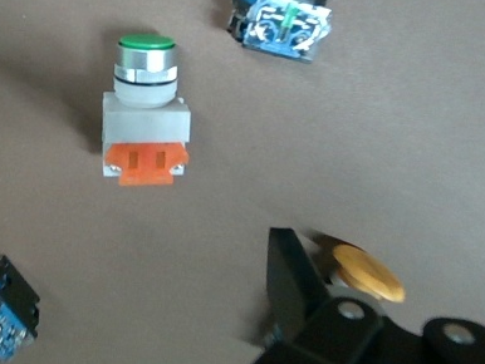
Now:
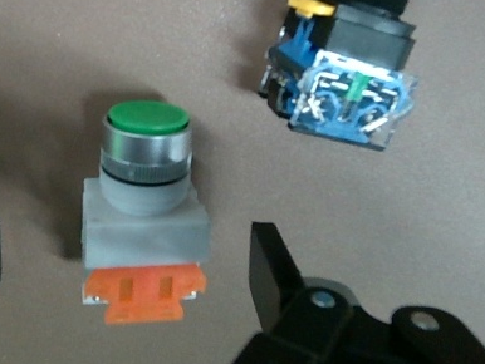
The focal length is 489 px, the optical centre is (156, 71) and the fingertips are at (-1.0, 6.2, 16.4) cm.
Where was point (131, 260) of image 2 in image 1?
[136, 138]
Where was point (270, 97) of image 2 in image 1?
[233, 29]
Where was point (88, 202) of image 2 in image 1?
[106, 104]
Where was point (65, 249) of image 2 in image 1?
[90, 145]
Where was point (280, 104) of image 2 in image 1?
[238, 33]
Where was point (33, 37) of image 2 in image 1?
out of view
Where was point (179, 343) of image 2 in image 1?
[175, 221]
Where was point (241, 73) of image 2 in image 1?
[214, 15]
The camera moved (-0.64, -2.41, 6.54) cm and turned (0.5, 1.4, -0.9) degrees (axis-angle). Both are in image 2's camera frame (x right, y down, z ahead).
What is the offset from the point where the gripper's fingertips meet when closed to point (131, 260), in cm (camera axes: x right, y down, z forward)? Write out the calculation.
Match in image 1: (136, 138)
Lens distortion: small
Corrected for the turn = (136, 138) rotated by (-0.5, -1.4, 0.9) degrees = (123, 142)
Parallax in y = 142 − 260 = -118 px
Pixels from centre = 142 − 71 = 71 px
Depth = (focal length × move down − pixels from centre × move ahead) ÷ parallax = (489 × (-2.41) − 71 × 6.54) ÷ (-118) = (-1178.49 − 464.34) ÷ (-118) = -1642.83 ÷ (-118) = 13.9 cm
Right of the camera = (x − centre x) × depth ÷ focal length = (131 − 156) × 13.9 ÷ 489 = -0.7 cm
Down from the camera = (y − centre y) × depth ÷ focal length = (260 − 71) × 13.9 ÷ 489 = 5.4 cm
From the fingertips = (right, down, depth) − fingertips = (-0.7, 5.4, 13.9) − (-1.0, 6.2, 16.4) = (0.3, -0.8, -2.5) cm
Would closing now pinch that exact spot? maybe
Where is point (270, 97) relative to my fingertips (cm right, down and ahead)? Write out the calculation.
Match in image 1: (233, 29)
Lens distortion: small
Corrected for the turn = (233, 29) rotated by (-0.5, -1.4, 0.9) degrees = (221, 35)
Parallax in y = 35 − 97 = -62 px
Pixels from centre = 35 − 71 = -36 px
Depth = (focal length × move down − pixels from centre × move ahead) ÷ parallax = (489 × (-2.41) − (-36) × 6.54) ÷ (-62) = (-1178.49 − (-235.44)) ÷ (-62) = -943.05 ÷ (-62) = 15.2 cm
Right of the camera = (x − centre x) × depth ÷ focal length = (270 − 156) × 15.2 ÷ 489 = 3.5 cm
Down from the camera = (y − centre y) × depth ÷ focal length = (97 − 71) × 15.2 ÷ 489 = 0.8 cm
From the fingertips = (right, down, depth) − fingertips = (3.5, 0.8, 15.2) − (-1.0, 6.2, 16.4) = (4.5, -5.4, -1.2) cm
Would closing now pinch that exact spot? no
